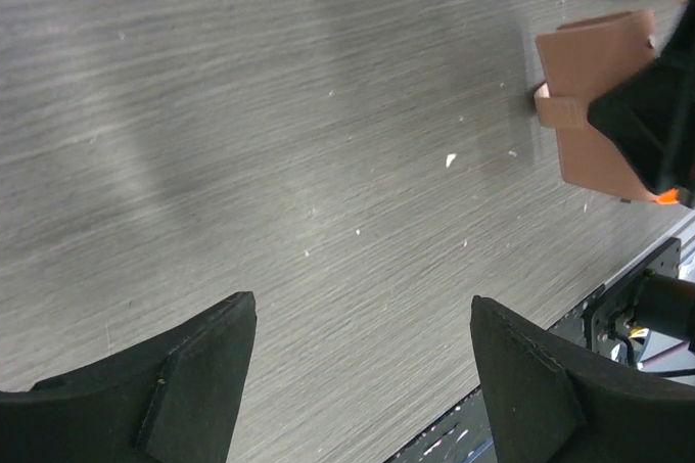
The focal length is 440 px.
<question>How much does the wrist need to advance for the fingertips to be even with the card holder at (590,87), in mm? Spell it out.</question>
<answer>One hundred fifty-seven millimetres.</answer>
